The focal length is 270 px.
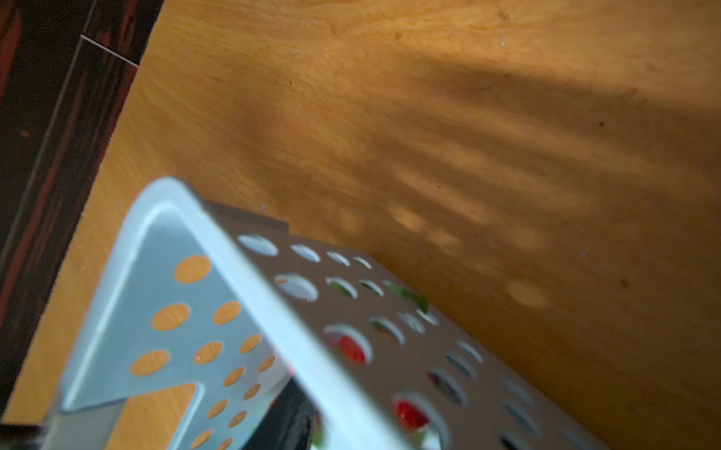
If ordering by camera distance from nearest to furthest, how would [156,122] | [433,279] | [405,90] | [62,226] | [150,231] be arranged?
[150,231], [433,279], [405,90], [156,122], [62,226]

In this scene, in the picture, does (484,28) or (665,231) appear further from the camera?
(484,28)

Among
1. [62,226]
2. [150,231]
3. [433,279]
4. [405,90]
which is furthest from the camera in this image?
[62,226]

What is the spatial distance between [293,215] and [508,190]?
0.107m

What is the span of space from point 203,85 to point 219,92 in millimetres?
31

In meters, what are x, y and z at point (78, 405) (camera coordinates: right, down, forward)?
(-0.073, 0.043, 0.070)

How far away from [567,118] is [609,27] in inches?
1.24

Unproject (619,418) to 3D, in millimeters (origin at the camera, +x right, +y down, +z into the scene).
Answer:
(73, 51, 74)

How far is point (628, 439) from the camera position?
73 mm

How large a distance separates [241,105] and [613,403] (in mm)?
237

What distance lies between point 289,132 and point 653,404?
7.17 inches

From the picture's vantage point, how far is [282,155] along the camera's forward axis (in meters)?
0.162

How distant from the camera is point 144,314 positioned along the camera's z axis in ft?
0.239

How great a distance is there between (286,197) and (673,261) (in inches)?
6.16

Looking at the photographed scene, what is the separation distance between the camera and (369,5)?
0.145 metres

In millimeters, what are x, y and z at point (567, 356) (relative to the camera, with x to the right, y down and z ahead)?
(64, 38, 82)

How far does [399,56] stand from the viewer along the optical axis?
0.130m

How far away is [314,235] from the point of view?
0.140 meters

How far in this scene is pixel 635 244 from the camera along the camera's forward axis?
7.8 centimetres

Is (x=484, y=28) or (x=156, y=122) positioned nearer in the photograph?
(x=484, y=28)

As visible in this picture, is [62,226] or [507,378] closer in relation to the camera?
[507,378]

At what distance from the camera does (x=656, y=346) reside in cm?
7.2

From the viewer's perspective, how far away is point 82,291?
1.034ft
